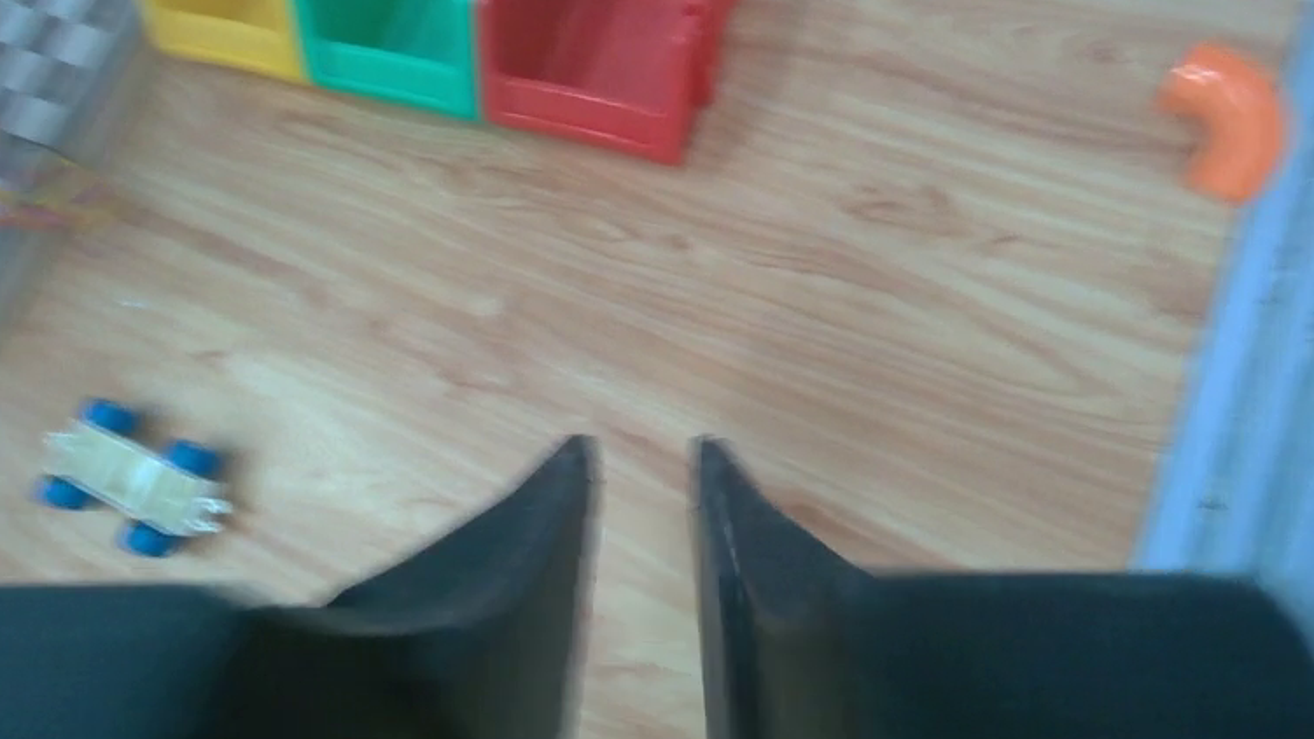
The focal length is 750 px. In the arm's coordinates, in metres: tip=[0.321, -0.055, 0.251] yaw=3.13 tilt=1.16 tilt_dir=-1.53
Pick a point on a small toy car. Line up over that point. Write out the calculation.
Small toy car: at (160, 487)
Going straight down, the gripper lands at: (714, 537)
Offset right in the picture: about -0.304 m
Offset up in the picture: about 0.027 m
Picture right, in the arm's axes = (cos(yaw), sin(yaw)) = (cos(3.13), sin(3.13)) = (-1.000, 0.012)
Picture up, in the arm's axes = (-sin(yaw), cos(yaw)) = (-0.012, -1.000)
Move = offset right * picture right + offset up * picture up = -0.304 * (-1.000, 0.012) + 0.027 * (-0.012, -1.000) = (0.304, -0.031) m
Goal = tip + move = (0.321, -0.055) + (0.304, -0.031) = (0.625, -0.086) m
Length of the move = sqrt(0.304^2 + (-0.031)^2) = 0.306 m
Already lined up (within 0.02 m)? 0.306 >= 0.02, so no
